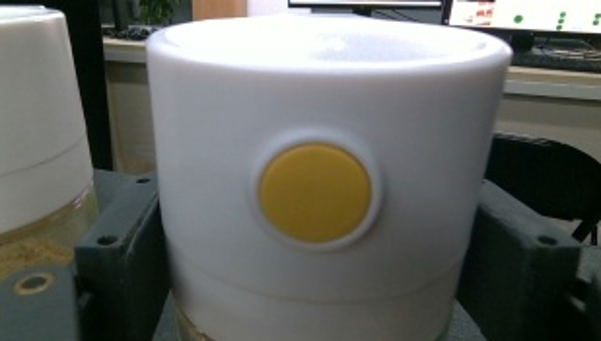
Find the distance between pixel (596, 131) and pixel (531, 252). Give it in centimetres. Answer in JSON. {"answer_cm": 152.4}
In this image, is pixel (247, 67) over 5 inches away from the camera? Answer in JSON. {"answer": false}
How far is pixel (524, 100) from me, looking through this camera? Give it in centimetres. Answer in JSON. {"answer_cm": 134.3}
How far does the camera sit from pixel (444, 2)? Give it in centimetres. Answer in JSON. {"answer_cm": 155.0}
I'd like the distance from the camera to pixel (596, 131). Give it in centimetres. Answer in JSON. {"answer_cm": 133.1}
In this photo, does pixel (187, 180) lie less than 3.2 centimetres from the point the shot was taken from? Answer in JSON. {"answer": false}
